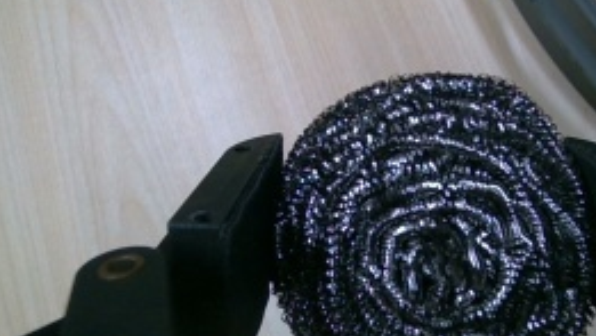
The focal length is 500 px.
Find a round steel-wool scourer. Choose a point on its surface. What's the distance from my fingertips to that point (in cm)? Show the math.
Where the fingertips would meet: pixel (410, 170), depth ≈ 11.2 cm
Round steel-wool scourer: pixel (435, 277), depth ≈ 6.8 cm
Forward = object depth − fingertip depth = 6.8 − 11.2 = -4.4 cm
Right of the fingertips ≈ 0.0 cm
Down from the fingertips ≈ 1.2 cm
Straight-line distance = √(forward² + right² + down²) = √((-4.4)² + 0.0² + 1.2²) = 4.6 cm
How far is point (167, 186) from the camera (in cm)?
18.8
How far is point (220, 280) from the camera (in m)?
0.063
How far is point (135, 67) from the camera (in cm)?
19.6
